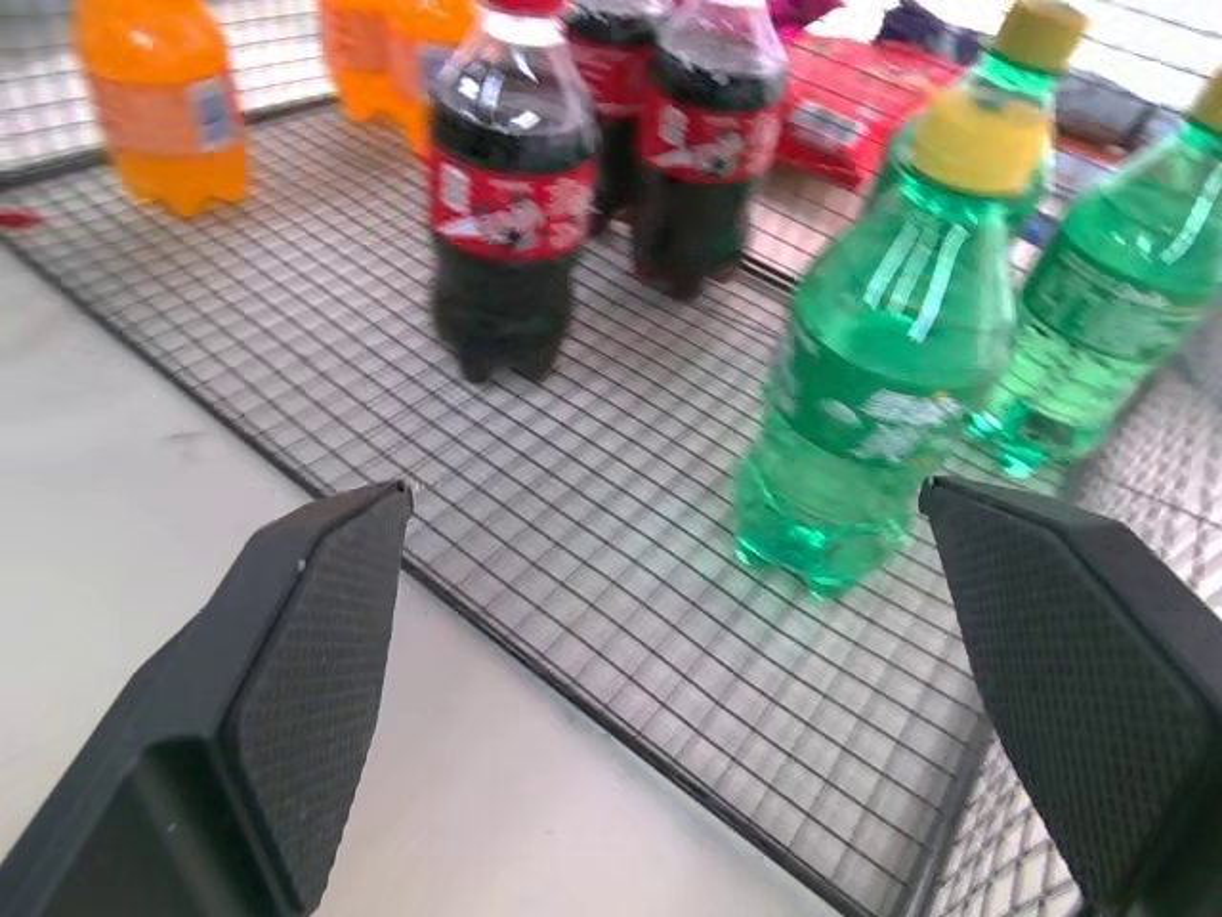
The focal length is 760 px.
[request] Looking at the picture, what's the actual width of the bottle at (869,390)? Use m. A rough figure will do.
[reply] 0.06 metres
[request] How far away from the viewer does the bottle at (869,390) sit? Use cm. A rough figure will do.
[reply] 19 centimetres
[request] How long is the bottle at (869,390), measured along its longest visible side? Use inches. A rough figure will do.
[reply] 6 inches
